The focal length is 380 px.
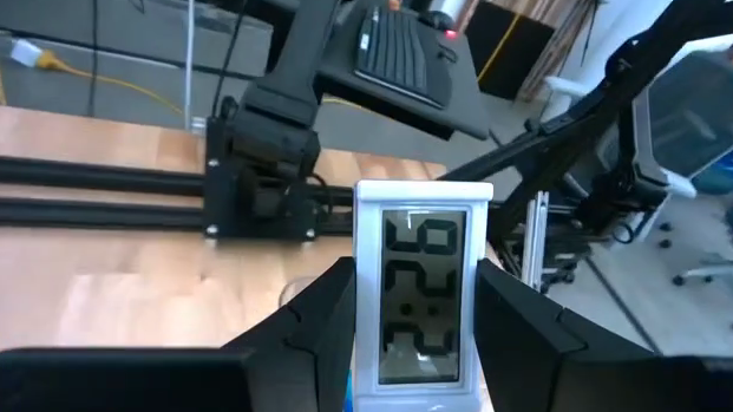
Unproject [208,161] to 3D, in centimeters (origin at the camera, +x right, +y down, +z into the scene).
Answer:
(-19.2, -5.5, 46.7)

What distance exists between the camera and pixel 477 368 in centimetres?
10.0

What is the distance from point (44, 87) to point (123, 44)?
0.56m

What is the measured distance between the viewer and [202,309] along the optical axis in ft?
1.18

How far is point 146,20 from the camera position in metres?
2.32

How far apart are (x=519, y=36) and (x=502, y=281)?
11.503ft

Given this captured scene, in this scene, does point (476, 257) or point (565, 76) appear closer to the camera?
point (476, 257)

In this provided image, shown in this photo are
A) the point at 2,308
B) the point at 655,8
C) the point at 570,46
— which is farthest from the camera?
the point at 570,46

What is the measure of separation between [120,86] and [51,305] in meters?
1.87

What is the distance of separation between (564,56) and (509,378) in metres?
3.73

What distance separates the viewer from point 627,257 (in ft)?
7.15

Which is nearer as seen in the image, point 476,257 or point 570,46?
point 476,257

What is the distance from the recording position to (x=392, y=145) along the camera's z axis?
6.760 feet

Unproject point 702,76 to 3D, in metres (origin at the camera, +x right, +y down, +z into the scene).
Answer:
(1.333, -0.515, 1.473)

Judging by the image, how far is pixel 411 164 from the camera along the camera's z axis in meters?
0.67

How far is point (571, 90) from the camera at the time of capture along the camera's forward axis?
154.0 centimetres

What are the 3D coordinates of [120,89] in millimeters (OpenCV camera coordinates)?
(-1154, -550, 1807)

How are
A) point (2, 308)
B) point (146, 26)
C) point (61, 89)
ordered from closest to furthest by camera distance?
point (2, 308) → point (61, 89) → point (146, 26)

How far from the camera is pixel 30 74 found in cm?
166.3

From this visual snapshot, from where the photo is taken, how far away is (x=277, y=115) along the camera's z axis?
1.203ft

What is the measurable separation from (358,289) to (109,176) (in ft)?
1.35

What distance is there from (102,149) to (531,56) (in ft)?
11.19

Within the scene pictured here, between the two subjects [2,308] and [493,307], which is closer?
[493,307]
